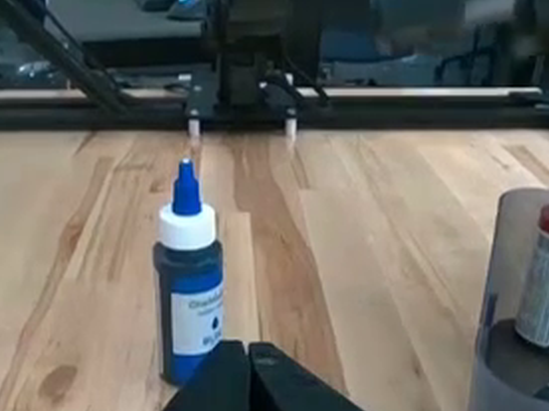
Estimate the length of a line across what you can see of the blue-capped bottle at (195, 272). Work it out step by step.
Physical size ≈ 3.1 cm
Edge pixels: (158, 272), (221, 272)
Size in pixels = 221 − 158 = 63 px
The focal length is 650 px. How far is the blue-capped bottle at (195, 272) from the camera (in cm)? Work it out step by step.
Depth = focal length × physical size / size in pixels = 650 × 3.1 / 63 = 32.0 cm
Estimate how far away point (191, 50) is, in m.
0.986
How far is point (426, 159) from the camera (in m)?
0.642
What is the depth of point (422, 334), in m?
0.381
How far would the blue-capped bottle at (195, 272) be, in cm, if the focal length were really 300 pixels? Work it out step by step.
Depth = focal length × physical size / size in pixels = 300 × 3.1 / 63 = 14.8 cm
